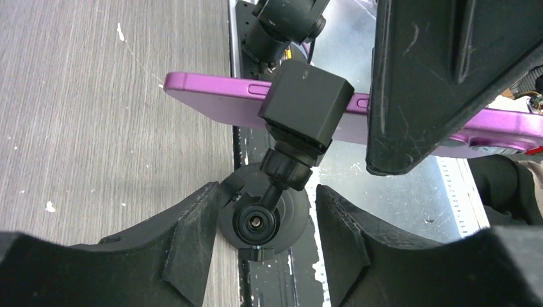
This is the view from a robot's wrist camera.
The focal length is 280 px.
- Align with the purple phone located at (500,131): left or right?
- Right.
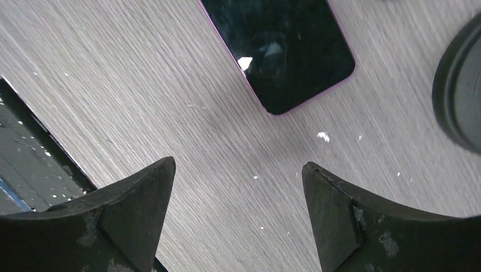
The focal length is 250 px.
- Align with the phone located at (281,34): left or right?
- Right.
